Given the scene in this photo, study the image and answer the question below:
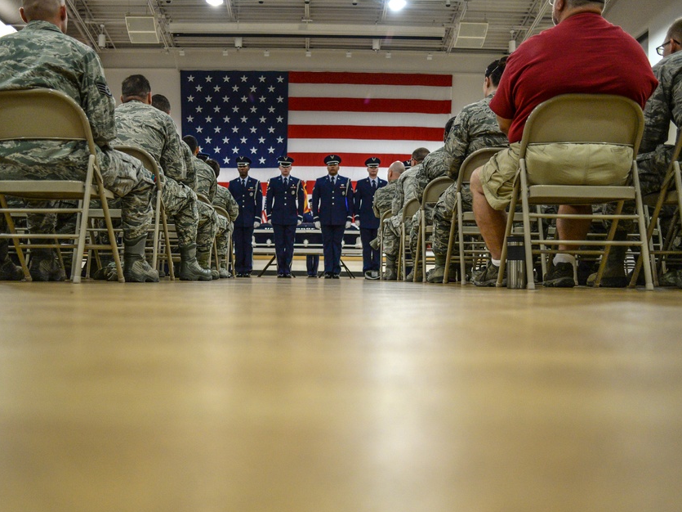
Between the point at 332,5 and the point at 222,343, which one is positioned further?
the point at 332,5

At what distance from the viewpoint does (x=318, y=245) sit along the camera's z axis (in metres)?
8.78

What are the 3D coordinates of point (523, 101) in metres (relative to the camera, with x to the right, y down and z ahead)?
(0.59, -0.50, 2.01)

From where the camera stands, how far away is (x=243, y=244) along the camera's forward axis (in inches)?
332

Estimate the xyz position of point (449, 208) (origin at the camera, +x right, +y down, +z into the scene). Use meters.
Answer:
(0.52, -0.23, 2.97)

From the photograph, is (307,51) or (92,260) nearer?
(92,260)

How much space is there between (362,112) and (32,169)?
890 cm

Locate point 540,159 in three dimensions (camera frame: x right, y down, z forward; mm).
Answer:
(620, -299, 1941)

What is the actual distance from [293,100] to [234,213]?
4565mm

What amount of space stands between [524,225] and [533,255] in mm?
1007

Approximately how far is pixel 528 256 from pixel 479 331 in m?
1.41

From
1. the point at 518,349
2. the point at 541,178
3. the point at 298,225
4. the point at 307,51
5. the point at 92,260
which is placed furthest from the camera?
the point at 307,51

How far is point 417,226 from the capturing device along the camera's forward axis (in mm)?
3878

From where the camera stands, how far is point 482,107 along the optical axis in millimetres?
2856

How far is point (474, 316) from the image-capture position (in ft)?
2.47

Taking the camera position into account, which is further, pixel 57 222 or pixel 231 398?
pixel 57 222

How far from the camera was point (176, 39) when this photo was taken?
10316 mm

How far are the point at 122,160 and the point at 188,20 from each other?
28.2ft

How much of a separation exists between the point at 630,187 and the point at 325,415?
6.49 feet

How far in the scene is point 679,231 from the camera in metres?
2.83

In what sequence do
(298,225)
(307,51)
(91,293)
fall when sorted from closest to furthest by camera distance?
(91,293) → (298,225) → (307,51)

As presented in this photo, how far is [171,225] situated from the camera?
12.1ft

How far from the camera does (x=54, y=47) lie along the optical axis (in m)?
1.99
